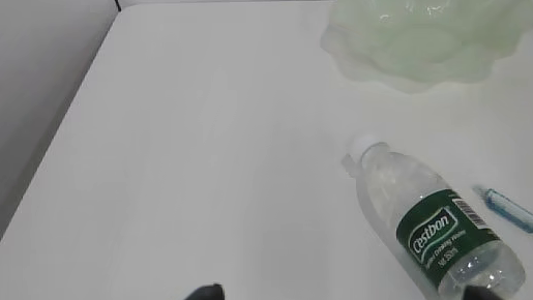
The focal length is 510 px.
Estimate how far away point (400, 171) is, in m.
0.451
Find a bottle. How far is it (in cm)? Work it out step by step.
Location: (449, 241)
Edge pixels: (399, 241), (460, 198)
Apparent size = √((460 − 399)² + (241 − 198)²) = 75 px
True size ≈ 5.5 cm
Distance = focal length × true size / apparent size = 510 × 5.5 / 75 = 37.4 cm
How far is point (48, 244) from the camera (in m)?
0.424
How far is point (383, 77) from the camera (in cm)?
55.7
